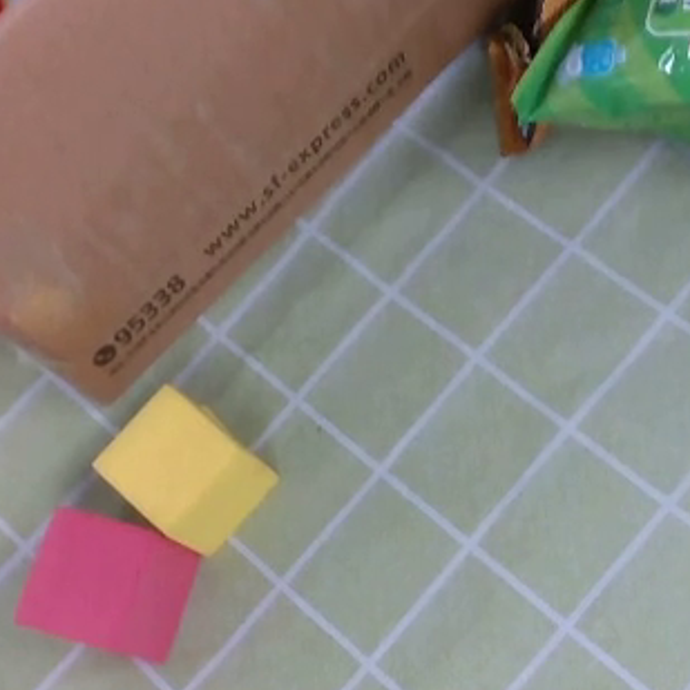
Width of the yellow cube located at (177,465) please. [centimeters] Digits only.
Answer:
4.7
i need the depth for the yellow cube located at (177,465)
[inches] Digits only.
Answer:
16.2
